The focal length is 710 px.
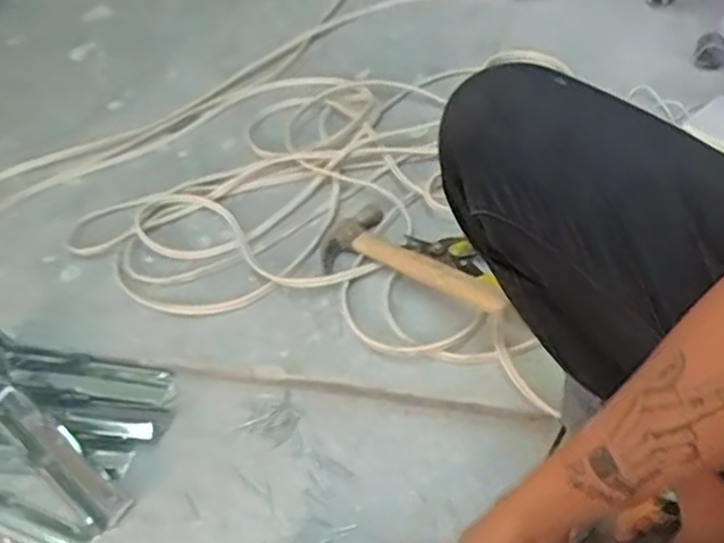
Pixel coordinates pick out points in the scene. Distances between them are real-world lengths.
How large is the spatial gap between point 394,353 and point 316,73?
66.4cm

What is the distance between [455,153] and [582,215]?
0.105 m

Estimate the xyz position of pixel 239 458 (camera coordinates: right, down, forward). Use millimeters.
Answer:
(-138, 216, 836)

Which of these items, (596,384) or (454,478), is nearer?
(596,384)

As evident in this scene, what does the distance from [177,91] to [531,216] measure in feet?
3.892

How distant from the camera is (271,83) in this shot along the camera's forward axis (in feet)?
4.326

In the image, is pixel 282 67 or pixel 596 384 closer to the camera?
pixel 596 384

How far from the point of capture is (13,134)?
54.48 inches

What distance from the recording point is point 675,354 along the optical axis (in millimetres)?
377

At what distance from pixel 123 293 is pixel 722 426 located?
2.674 feet

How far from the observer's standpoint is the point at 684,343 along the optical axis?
14.60 inches

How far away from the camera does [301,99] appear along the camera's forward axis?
124.5 cm

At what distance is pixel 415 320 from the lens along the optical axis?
884mm

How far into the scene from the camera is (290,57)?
53.60 inches

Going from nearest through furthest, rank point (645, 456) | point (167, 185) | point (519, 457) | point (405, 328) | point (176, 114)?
point (645, 456), point (519, 457), point (405, 328), point (167, 185), point (176, 114)

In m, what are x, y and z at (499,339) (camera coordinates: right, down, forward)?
(0.167, 0.082, 0.846)

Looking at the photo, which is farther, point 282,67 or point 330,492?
point 282,67

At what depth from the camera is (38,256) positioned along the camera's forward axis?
108.1cm

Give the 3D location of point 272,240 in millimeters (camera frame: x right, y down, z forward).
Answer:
(-123, -43, 1046)

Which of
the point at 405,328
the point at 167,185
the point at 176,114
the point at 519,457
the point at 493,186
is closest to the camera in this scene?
the point at 493,186

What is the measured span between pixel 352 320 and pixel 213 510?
10.76 inches

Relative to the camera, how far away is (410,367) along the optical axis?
2.822ft

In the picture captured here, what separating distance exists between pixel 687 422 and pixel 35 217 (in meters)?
1.008
